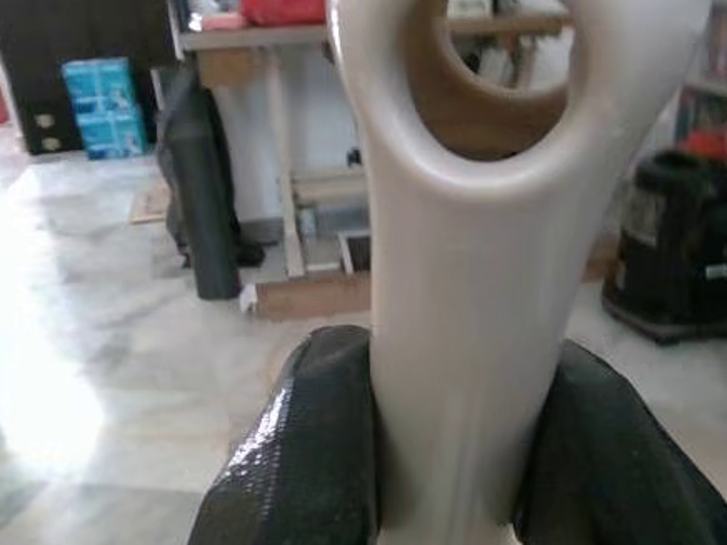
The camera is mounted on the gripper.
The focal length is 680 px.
| point <397, 410> observed depth | 7.4 cm |
| camera depth of point <384, 495> | 8.4 cm |
| point <411, 302> camera range | 6.6 cm |
